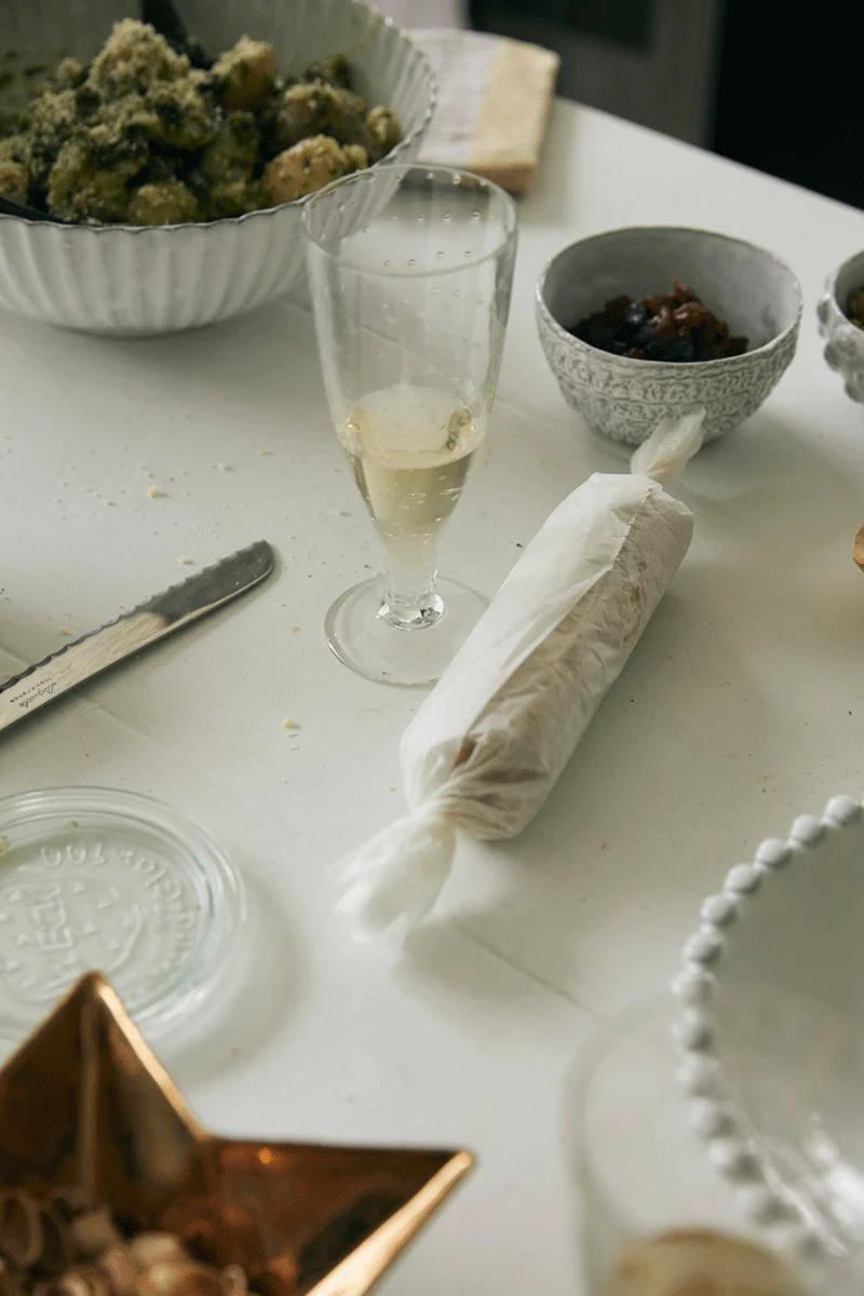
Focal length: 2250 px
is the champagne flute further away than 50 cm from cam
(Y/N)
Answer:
Y
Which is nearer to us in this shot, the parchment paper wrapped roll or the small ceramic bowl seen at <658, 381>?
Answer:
the parchment paper wrapped roll
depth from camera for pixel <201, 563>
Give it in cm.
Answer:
roughly 76.7 cm
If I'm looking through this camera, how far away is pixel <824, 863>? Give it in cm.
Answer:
roughly 61.1 cm
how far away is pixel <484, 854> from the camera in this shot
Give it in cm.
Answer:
roughly 66.6 cm
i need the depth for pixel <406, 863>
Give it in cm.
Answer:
roughly 63.5 cm
